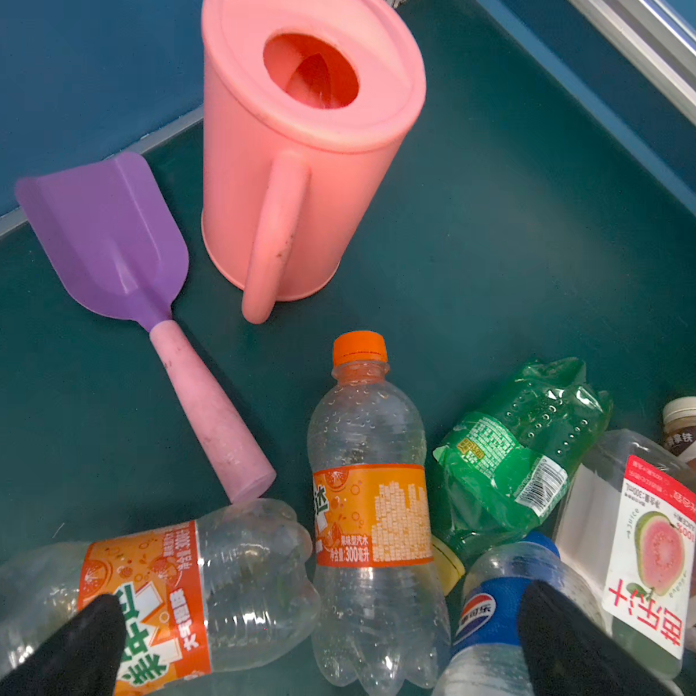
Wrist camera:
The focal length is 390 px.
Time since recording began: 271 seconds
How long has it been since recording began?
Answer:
271 seconds
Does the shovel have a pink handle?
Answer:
Yes, the shovel's handle is pink.
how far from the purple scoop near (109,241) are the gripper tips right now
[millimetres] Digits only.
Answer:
219
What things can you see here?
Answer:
There is a pink pitcher-like container, a toy shovel, several plastic drink bottles and a crumpled green plastic item with a barcode.
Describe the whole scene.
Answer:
Plastic drink bottles and a crumpled green plastic item lie along the lower part of a dark green surface. Above them are a purple and pink shovel and a pink pitcher-like container with a hole in its top. Blue panels border the surface, and dark gripper tips show at the bottom edge.
